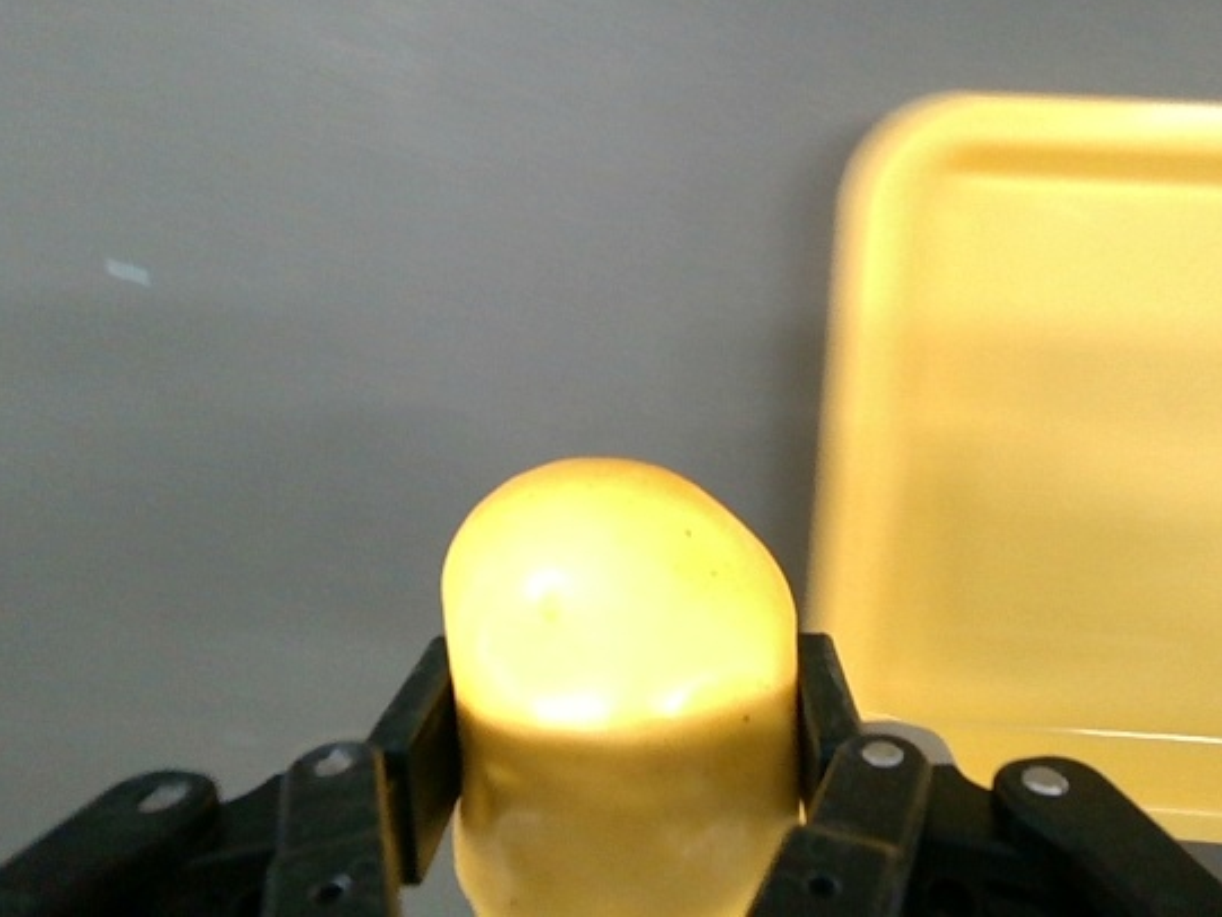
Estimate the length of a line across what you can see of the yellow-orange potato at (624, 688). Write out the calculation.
Physical size ≈ 5.5 cm
Edge pixels: (454, 695), (797, 682)
Size in pixels = √((797 - 454)² + (695 - 682)²) = 343 px
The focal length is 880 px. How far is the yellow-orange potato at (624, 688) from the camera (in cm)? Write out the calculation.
Depth = focal length × physical size / size in pixels = 880 × 5.5 / 343 = 14.1 cm
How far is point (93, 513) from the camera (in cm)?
35.1
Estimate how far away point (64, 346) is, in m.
0.34
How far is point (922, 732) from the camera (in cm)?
33.4
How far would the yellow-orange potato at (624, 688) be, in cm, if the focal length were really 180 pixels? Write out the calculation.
Depth = focal length × physical size / size in pixels = 180 × 5.5 / 343 = 2.9 cm
